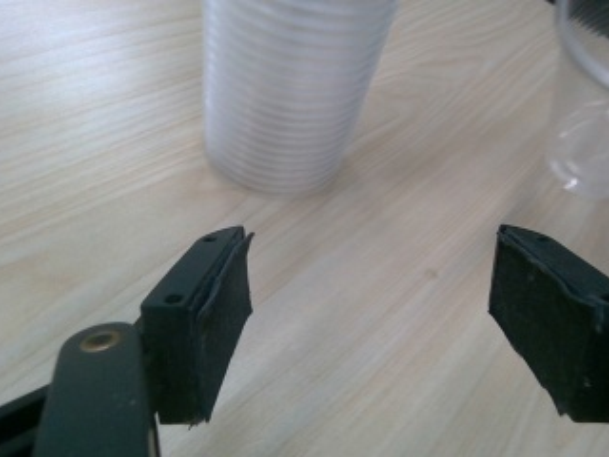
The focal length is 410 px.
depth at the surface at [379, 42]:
15.4 cm
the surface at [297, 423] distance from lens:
14.4 cm
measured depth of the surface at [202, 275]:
7.8 cm
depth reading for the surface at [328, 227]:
19.4 cm
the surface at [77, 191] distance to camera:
18.0 cm
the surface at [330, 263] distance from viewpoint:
18.4 cm
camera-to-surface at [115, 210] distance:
17.8 cm
